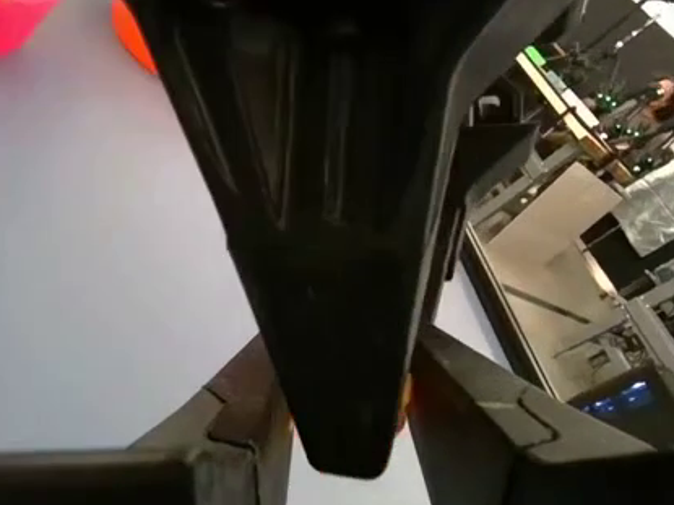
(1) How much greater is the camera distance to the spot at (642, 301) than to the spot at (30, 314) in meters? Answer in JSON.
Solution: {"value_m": 2.17}
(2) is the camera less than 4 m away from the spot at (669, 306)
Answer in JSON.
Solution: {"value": true}
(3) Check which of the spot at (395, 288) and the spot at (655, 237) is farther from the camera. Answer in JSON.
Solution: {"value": "spot at (655, 237)"}
